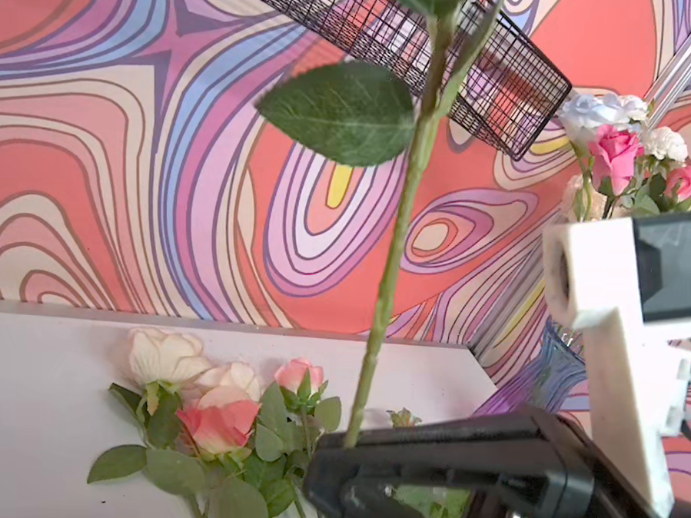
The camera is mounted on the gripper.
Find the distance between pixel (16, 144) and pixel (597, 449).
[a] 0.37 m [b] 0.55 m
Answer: [b]
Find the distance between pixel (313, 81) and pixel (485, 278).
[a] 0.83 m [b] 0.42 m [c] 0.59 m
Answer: [a]
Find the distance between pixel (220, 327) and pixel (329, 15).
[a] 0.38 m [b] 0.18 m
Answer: [a]
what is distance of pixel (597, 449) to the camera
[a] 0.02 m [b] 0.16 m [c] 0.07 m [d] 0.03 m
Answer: [b]
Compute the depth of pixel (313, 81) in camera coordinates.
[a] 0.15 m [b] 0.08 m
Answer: [a]
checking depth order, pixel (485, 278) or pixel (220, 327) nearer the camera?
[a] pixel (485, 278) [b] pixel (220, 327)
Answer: [b]
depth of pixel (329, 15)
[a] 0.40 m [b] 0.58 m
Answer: [b]
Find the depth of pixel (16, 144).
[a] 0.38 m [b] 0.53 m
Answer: [b]
